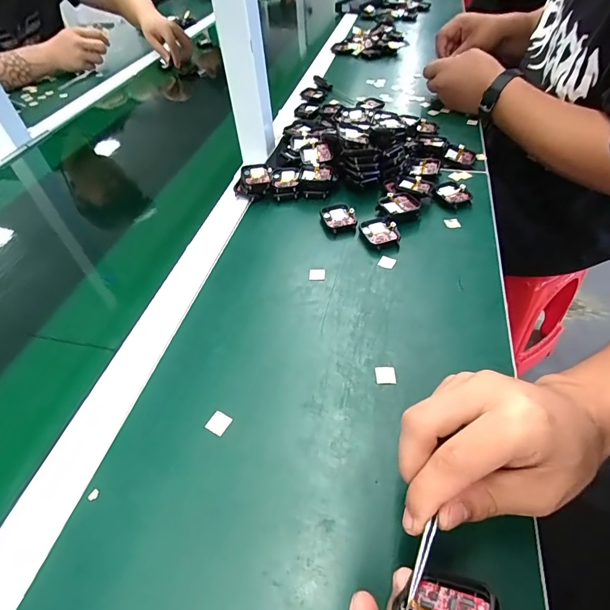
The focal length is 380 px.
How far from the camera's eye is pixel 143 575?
23.5 centimetres

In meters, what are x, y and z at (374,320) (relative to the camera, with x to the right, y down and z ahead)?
(0.065, 0.015, 0.356)

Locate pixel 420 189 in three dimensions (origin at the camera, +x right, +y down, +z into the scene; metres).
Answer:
(0.143, -0.143, 0.473)

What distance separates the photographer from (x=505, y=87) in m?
0.571

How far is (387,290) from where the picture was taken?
38.1cm

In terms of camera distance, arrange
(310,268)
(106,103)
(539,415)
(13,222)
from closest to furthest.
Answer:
(539,415), (310,268), (13,222), (106,103)

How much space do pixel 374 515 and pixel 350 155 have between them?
0.387m

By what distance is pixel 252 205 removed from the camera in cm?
48.3

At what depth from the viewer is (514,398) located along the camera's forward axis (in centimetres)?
19.6

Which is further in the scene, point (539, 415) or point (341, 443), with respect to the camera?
point (341, 443)

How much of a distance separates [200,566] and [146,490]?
0.064 meters

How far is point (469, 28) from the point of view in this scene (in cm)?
67.1

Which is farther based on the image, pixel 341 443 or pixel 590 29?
pixel 590 29

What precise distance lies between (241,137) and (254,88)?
0.246 feet

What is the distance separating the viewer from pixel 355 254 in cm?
42.2

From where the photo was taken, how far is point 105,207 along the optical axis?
1280 millimetres

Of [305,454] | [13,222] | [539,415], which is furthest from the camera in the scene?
[13,222]

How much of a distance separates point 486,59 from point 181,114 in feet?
4.620

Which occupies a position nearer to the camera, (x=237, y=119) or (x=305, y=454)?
(x=305, y=454)

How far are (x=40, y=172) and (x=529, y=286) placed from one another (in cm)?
102.5

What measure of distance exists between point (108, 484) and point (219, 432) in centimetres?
8.2

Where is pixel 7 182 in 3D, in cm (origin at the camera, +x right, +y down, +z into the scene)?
(-63.2, -26.0, 81.2)

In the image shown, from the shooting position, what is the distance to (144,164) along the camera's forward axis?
1.913 meters
